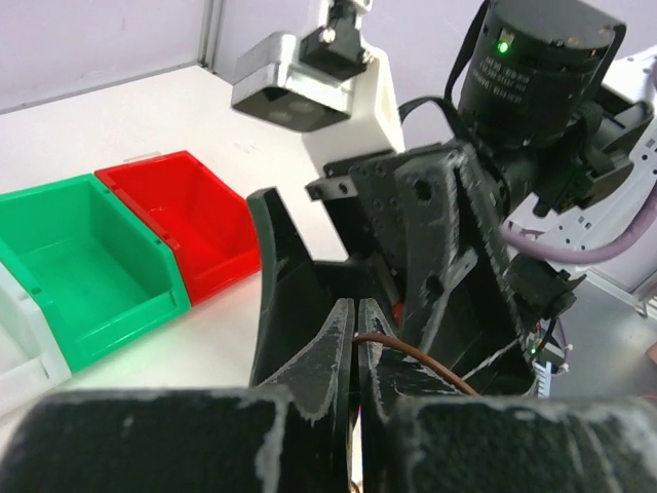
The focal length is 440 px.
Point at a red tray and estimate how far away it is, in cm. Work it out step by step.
Position in the image: (165, 187)
Opposite edges: (149, 159), (238, 279)
Apparent span = sqrt((238 - 149)^2 + (279 - 159)^2) = 149 px
Real span: about 18.2 cm
Depth = focal length * real span / apparent span = 440 * 18.2 / 149 = 53.7 cm
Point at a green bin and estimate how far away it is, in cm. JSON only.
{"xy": [87, 259], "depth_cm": 48.7}
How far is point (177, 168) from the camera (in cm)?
55.6
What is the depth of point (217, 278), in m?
0.486
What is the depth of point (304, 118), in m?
0.190
